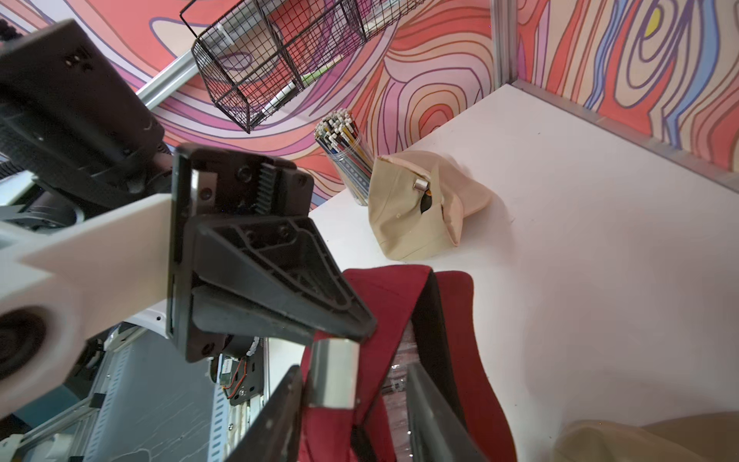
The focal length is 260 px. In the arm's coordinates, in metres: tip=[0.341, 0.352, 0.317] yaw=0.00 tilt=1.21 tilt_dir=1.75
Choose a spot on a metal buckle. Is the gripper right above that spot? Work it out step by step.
Metal buckle: pixel (333, 372)
Where the gripper would land: (358, 377)
Gap right in the picture ≈ -0.004 m
Gap up in the picture ≈ -0.001 m
Picture right, in the arm's axes = (cos(yaw), sin(yaw)) = (cos(0.00), sin(0.00)) = (1.000, 0.000)
Picture up, in the arm's axes = (-sin(yaw), cos(yaw)) = (0.000, 1.000)
Move = gap right × picture right + gap up × picture up = -0.004 × (1.000, 0.000) + (-0.001) × (0.000, 1.000) = (-0.004, -0.001) m
Goal = tip + move = (0.341, 0.352) + (-0.004, -0.001) = (0.337, 0.351) m
Distance to move = √((-0.004)² + (-0.001)²) = 0.004 m
Lined up (within 0.02 m)? 0.004 < 0.02, so yes
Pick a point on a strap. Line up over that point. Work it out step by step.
Strap: pixel (328, 432)
Where the gripper would land: (358, 377)
Gap right in the picture ≈ -0.007 m
Gap up in the picture ≈ -0.016 m
Picture right, in the arm's axes = (cos(yaw), sin(yaw)) = (cos(0.00), sin(0.00)) = (1.000, 0.000)
Picture up, in the arm's axes = (-sin(yaw), cos(yaw)) = (0.000, 1.000)
Move = gap right × picture right + gap up × picture up = -0.007 × (1.000, 0.000) + (-0.016) × (0.000, 1.000) = (-0.007, -0.016) m
Goal = tip + move = (0.341, 0.352) + (-0.007, -0.016) = (0.334, 0.336) m
Distance to move = √((-0.007)² + (-0.016)²) = 0.017 m
Lined up to begin with (within 0.02 m)? 0.017 < 0.02, so yes
